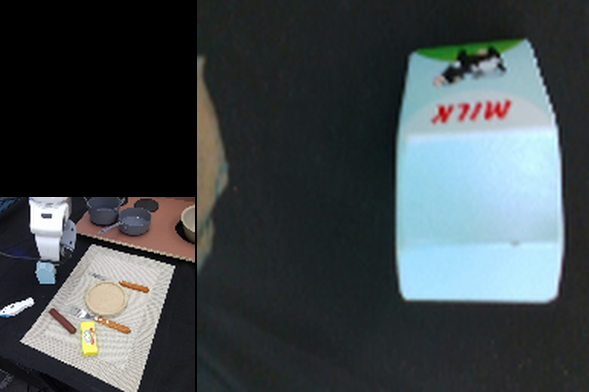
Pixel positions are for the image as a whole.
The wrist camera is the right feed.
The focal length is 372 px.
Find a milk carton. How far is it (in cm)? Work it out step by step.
Pixel: (480, 170)
Endpoints: (397, 171), (559, 171)
Size in the image = 559 - 397 = 162 px
Actual size ~ 5.0 cm
Distance from the camera = focal length * actual size / size in the image = 372 * 5.0 / 162 = 11.5 cm
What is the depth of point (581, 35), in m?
0.156
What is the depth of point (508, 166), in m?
0.118
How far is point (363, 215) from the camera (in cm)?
18.3
